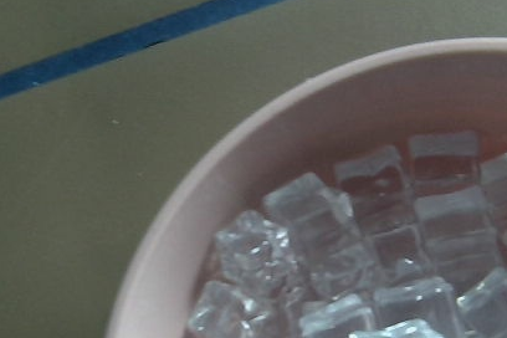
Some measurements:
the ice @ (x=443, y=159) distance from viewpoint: 0.193 m
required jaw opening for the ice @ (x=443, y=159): 0.022 m
